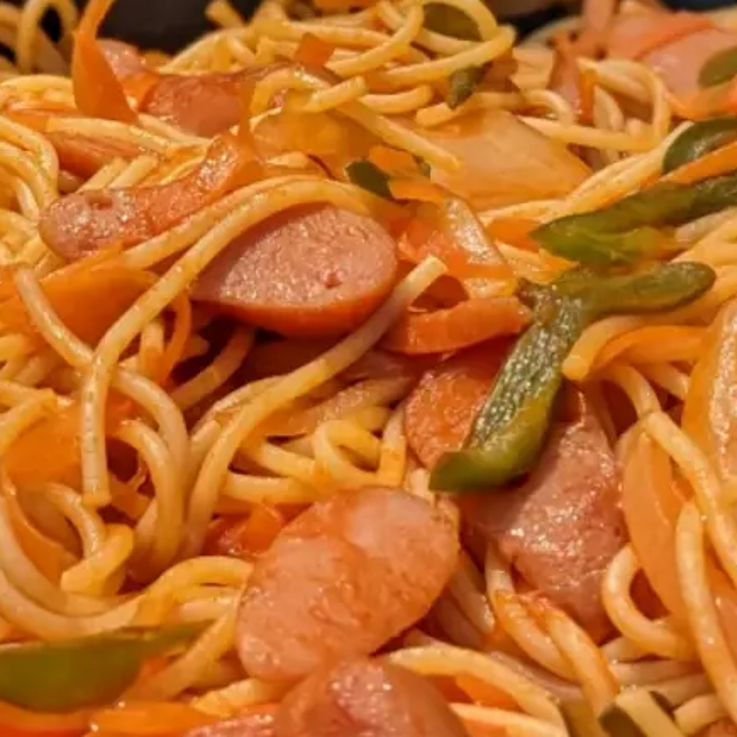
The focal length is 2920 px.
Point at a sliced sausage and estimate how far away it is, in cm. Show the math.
Location: (546, 500)
Opposite edges: (437, 368), (610, 632)
Apparent size = √((610 − 437)² + (632 − 368)²) = 316 px
Actual size ≈ 4.0 cm
Depth = focal length × actual size / apparent size = 2920 × 4.0 / 316 = 37.0 cm
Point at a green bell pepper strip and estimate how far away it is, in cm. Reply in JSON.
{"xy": [39, 663], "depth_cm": 34.1}
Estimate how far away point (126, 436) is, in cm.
37.6
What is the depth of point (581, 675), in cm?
35.1
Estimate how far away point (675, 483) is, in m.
0.364
